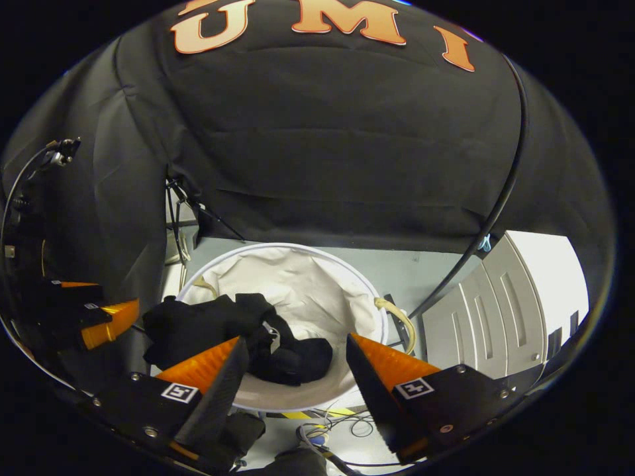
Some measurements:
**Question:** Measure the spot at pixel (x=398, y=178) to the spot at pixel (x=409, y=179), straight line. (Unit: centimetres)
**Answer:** 4.9 cm.

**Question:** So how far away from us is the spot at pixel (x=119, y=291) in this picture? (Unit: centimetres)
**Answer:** 62.0 cm.

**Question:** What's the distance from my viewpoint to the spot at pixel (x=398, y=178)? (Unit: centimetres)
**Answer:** 79.3 cm.

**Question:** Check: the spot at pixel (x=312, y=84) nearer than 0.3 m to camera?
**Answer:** No.

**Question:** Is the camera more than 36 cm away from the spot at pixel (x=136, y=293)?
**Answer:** Yes.

